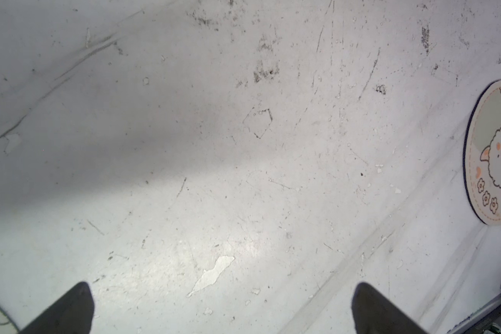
### Is the lamb coaster at <497, 151> beyond where the jaws end up after a 21 in advance along their pointing direction?
no

### If I wanted my jaws lined up with the lamb coaster at <497, 151>, how far would I slide sideways? Reply in plain English.
The arm's lateral step to align the jaws with the lamb coaster at <497, 151> is 13.7 in to the right.

